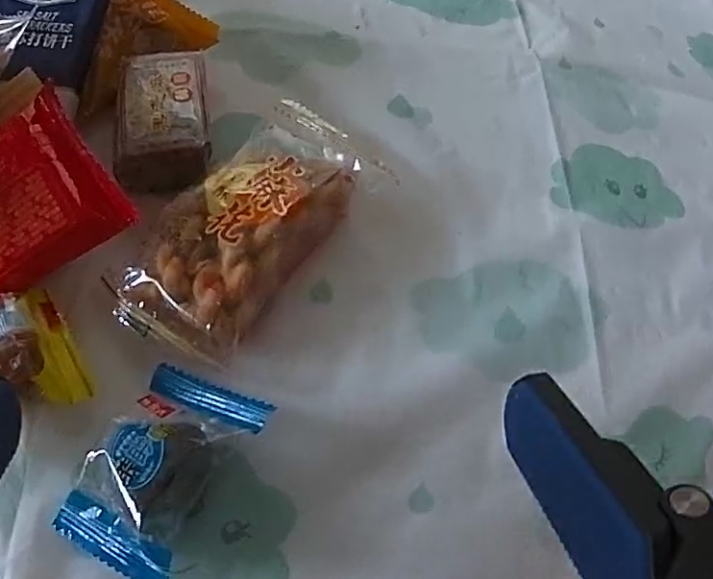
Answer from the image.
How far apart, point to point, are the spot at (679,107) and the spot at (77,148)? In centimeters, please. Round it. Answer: ~28 cm
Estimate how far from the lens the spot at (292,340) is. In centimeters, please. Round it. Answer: ~18 cm
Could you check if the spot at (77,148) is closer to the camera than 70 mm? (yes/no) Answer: no
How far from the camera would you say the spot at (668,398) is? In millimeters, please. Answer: ~191 mm
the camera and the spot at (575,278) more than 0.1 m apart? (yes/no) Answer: yes
